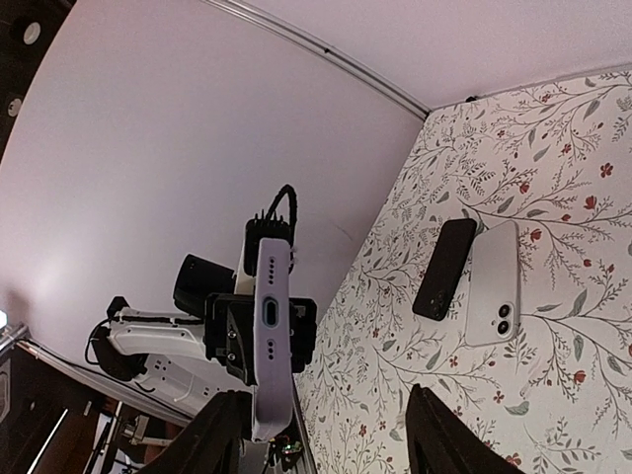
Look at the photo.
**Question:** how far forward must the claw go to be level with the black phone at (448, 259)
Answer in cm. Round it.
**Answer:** Estimated 32 cm.

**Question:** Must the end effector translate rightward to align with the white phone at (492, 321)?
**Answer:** yes

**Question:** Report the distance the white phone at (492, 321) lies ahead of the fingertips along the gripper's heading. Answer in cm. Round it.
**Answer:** Looks like 19 cm.

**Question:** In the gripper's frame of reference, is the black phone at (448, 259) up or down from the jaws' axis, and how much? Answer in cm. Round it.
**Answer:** Shift 13 cm down.

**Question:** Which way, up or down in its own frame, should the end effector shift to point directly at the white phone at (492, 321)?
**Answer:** It's down in the gripper's frame.

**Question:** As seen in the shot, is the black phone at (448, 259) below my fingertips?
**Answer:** No.

